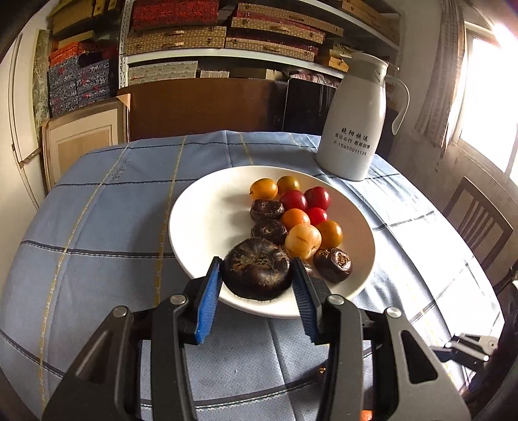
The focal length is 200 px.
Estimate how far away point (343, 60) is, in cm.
31.8
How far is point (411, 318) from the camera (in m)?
0.167
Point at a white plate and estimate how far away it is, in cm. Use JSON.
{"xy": [207, 220], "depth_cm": 25.1}
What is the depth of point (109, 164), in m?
0.353
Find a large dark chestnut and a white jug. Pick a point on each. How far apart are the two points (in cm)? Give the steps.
Large dark chestnut: at (257, 269), depth: about 10.4 cm
White jug: at (353, 126), depth: about 35.3 cm
Gap in the image plane: about 29.2 cm
Depth gap = 35.3 - 10.4 = 24.9 cm
Distance = sqrt(gap in the image plane^2 + depth gap^2) = sqrt(29.2^2 + 24.9^2) = 38.4 cm
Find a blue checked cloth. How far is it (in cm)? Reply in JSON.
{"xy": [107, 207], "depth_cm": 25.4}
